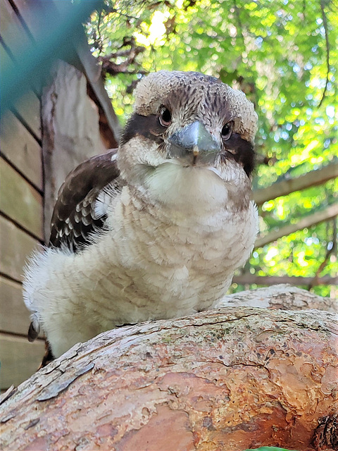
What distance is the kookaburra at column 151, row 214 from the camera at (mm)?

Approx. 479mm

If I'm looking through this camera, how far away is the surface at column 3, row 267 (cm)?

Approx. 49.7cm

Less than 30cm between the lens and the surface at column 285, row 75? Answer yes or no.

No

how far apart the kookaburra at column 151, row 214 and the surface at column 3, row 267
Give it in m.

Approx. 0.126m

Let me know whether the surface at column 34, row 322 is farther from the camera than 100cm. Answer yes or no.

No

